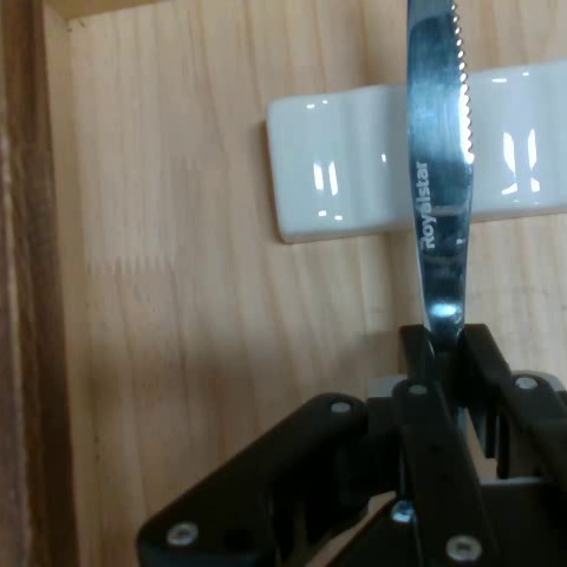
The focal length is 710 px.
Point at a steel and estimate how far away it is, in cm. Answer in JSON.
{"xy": [437, 77], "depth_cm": 17.9}
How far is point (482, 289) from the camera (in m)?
0.225
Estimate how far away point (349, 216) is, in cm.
22.0
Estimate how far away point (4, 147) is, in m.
0.139
